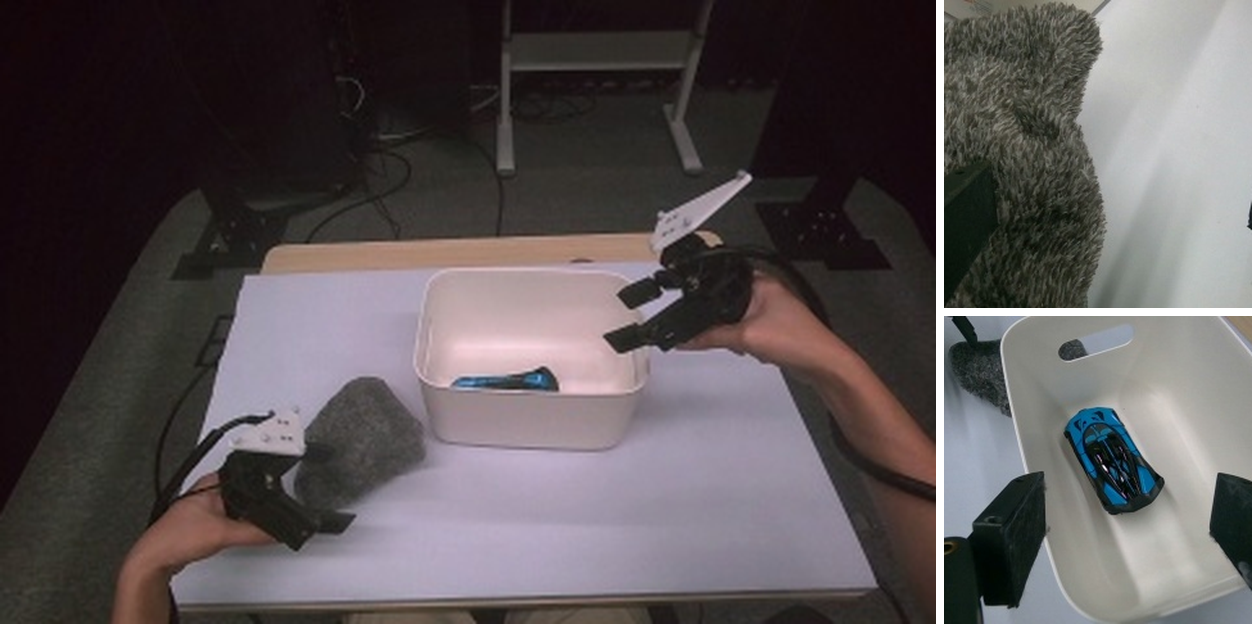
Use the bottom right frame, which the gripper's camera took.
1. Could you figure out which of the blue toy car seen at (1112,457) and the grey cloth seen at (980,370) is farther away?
grey cloth
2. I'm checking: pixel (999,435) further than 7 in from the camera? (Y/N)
Y.
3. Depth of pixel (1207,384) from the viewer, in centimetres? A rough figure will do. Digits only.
29
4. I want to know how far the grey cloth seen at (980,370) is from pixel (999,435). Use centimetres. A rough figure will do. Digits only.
8
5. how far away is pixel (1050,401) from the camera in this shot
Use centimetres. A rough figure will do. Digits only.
34
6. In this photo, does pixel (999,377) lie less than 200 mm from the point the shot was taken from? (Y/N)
N.
